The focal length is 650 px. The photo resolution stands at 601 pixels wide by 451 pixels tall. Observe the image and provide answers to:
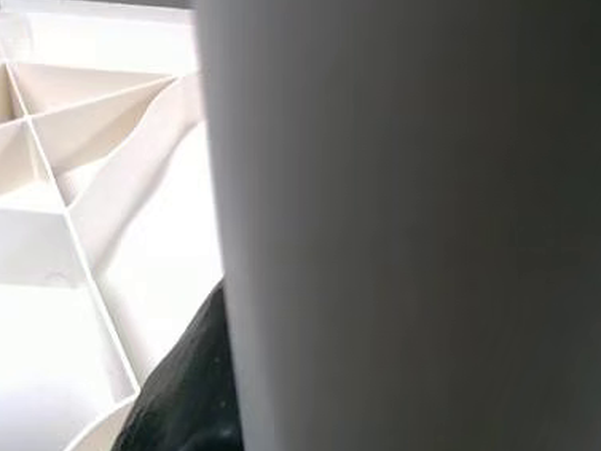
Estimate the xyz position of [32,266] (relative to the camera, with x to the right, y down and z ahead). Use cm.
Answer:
(-10.4, 1.5, 27.0)

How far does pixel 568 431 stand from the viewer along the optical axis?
0.059 m

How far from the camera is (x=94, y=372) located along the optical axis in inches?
8.73

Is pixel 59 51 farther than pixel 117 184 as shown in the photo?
Yes

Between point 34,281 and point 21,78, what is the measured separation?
0.231 m

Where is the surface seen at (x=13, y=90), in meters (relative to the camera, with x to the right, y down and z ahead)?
(-0.179, -0.086, 0.427)

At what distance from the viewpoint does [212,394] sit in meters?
0.073

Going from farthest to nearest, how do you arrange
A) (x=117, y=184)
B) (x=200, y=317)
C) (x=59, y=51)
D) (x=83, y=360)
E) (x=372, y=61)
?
(x=59, y=51), (x=117, y=184), (x=83, y=360), (x=200, y=317), (x=372, y=61)

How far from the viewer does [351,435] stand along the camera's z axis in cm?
6.5

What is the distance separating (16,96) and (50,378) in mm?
257

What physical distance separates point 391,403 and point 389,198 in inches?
0.83

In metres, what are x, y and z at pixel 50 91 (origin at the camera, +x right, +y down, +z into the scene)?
(-0.164, -0.090, 0.446)

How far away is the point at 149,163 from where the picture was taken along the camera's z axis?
14.38 inches

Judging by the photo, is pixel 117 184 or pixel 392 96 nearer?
pixel 392 96

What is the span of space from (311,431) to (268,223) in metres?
0.022

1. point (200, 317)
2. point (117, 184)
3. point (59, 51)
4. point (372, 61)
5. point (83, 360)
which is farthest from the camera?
point (59, 51)

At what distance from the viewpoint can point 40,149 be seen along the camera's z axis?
349mm

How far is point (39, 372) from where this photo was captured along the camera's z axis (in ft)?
0.726

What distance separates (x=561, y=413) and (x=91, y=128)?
0.369m

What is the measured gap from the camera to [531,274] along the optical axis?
0.052m

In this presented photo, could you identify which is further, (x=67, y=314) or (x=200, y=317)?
(x=67, y=314)

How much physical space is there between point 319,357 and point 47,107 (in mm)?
418

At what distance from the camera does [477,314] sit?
0.055 m
